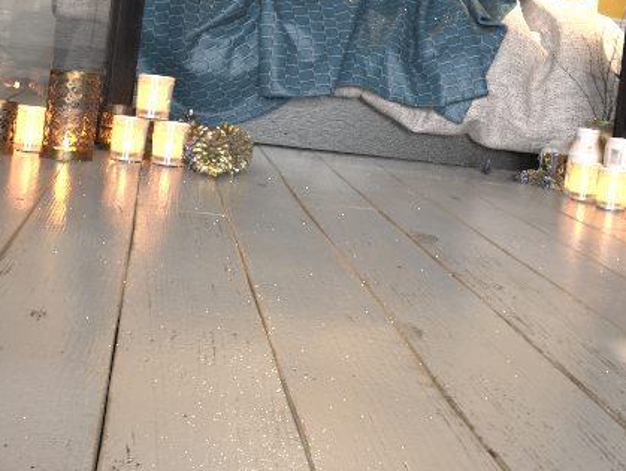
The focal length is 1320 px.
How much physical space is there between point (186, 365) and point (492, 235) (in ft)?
4.16

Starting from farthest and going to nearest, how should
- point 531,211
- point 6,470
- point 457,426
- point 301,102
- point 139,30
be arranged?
point 301,102
point 139,30
point 531,211
point 457,426
point 6,470

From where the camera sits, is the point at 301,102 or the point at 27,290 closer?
the point at 27,290

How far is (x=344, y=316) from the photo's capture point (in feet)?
5.14

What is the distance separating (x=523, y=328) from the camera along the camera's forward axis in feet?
5.39

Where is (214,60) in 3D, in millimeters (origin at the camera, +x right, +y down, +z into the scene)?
(-274, -484, 3659)

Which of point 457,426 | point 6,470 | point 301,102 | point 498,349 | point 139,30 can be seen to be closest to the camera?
point 6,470

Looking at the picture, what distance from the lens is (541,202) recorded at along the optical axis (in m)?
3.16

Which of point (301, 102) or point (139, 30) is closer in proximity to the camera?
point (139, 30)

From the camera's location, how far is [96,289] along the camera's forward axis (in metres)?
1.57

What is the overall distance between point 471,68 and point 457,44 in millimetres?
85

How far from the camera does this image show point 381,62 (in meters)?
3.71

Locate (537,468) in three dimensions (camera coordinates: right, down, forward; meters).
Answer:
(0.18, 0.18, 1.09)

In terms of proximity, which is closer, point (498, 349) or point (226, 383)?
point (226, 383)

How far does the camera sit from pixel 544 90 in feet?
12.4

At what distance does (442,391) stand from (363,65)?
2473 mm

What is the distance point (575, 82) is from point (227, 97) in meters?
1.00

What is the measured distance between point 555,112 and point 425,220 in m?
1.31

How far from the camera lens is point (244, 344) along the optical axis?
1385mm

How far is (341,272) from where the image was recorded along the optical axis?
6.08 ft

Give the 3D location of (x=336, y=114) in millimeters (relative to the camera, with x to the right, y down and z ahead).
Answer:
(70, -352, 3848)

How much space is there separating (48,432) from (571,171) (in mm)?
2414

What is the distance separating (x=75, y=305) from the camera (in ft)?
4.85
